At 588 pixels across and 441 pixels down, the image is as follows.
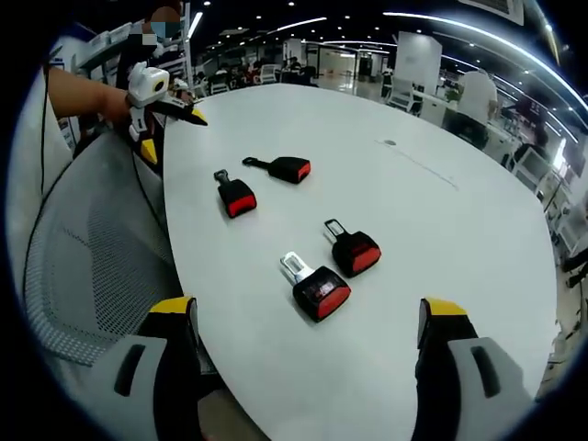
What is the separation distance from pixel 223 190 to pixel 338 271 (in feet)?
0.741

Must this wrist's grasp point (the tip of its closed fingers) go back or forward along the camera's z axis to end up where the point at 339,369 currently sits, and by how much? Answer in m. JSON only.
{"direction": "forward", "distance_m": 0.028}

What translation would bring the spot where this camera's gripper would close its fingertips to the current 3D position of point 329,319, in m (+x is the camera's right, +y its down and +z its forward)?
(0.029, 0.049, 0.071)

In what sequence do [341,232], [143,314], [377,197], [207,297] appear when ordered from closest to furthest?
[143,314] → [207,297] → [341,232] → [377,197]

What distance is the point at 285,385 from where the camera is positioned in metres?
0.141

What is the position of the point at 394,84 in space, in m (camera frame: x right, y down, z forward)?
(1.544, -2.193, 2.328)

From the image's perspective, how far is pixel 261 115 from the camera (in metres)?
0.738

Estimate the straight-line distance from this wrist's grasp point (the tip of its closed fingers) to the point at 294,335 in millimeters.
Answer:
84

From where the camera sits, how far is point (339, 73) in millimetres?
4140

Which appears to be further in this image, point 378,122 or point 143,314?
point 378,122

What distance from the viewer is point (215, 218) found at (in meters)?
0.309

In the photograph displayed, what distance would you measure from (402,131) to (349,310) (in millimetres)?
759

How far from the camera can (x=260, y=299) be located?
0.213 metres

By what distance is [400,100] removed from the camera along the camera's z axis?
2.358 m

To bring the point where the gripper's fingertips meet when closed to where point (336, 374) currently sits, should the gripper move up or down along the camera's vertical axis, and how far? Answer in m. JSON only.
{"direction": "down", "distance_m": 0.095}

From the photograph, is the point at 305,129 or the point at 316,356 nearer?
the point at 316,356

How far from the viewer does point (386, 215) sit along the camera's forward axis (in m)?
0.321

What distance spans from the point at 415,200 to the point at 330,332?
31.6 centimetres

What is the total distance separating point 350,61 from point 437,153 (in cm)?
527.7

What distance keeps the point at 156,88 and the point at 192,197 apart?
0.798ft

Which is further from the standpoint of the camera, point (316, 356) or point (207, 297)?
point (207, 297)

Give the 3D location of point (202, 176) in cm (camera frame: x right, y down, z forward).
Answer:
(-22.3, -9.9, 40.2)

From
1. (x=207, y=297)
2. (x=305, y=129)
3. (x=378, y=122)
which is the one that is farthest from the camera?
(x=378, y=122)

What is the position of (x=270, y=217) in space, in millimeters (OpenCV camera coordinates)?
(-47, -4, 313)

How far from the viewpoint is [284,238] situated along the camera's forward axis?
281 mm

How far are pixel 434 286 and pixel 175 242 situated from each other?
398 mm

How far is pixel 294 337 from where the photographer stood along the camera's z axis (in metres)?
0.181
